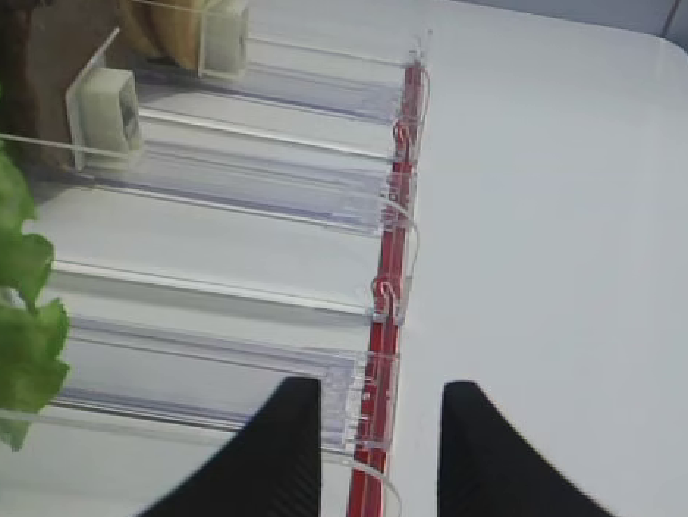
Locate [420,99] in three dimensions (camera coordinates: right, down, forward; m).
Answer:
(0.046, -0.095, 0.427)

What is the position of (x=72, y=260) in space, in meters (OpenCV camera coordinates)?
(-0.107, 0.001, 0.293)

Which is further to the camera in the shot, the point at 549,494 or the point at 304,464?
the point at 304,464

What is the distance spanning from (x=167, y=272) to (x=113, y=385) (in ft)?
0.192

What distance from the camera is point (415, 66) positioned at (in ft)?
1.502

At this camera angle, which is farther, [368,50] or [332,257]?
[368,50]

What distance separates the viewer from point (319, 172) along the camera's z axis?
357 millimetres

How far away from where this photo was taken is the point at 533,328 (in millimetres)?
289

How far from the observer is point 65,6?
0.286 m

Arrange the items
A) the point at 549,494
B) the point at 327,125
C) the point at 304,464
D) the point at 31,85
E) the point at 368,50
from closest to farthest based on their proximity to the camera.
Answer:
the point at 549,494, the point at 304,464, the point at 31,85, the point at 327,125, the point at 368,50

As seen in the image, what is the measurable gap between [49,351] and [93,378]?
0.067 metres

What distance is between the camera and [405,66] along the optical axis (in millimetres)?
457

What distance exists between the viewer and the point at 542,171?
38.1 cm

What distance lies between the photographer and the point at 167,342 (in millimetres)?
264

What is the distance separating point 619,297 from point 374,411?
131mm

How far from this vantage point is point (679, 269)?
32.8cm

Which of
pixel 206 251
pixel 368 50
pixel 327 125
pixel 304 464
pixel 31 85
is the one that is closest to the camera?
pixel 304 464

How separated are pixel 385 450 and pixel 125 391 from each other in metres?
0.089

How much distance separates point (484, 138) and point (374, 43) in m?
0.124

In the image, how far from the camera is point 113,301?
278 mm

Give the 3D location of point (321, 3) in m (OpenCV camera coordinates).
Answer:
(-0.015, -0.181, 0.518)

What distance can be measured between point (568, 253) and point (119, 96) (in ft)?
0.688

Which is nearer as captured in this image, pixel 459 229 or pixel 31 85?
pixel 31 85
